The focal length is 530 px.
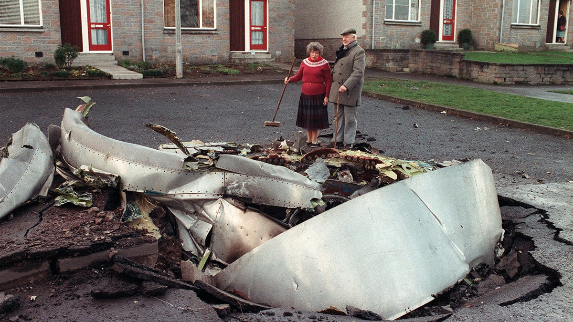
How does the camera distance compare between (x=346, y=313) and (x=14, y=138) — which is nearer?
(x=346, y=313)

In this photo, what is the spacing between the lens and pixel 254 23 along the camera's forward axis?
80.9ft

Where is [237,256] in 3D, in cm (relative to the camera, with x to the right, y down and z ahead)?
(-41, 79, 441)

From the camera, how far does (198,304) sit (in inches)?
143

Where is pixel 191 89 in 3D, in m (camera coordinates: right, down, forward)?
(-3.01, -2.27, 16.88)

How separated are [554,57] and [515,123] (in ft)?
57.0

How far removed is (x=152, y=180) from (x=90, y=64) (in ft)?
57.8

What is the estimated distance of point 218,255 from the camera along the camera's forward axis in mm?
4457

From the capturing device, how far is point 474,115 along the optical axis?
12867 millimetres

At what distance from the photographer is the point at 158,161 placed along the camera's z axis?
15.2 feet

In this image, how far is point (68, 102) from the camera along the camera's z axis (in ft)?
44.1

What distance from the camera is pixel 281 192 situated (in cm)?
457

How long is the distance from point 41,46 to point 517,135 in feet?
55.5

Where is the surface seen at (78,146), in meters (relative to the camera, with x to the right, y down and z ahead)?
(-2.05, -0.14, 5.25)

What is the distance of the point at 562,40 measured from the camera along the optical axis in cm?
3278

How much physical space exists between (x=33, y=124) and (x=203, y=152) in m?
1.97

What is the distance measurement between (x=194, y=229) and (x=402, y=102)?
1153cm

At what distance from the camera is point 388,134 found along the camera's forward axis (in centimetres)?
1071

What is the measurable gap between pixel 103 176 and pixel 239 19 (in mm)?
20727

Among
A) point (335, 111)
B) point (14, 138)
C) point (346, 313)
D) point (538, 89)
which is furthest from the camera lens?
point (538, 89)

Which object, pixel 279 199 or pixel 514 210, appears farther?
pixel 514 210

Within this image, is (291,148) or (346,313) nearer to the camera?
(346,313)

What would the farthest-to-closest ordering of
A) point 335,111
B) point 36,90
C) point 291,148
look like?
point 36,90
point 335,111
point 291,148
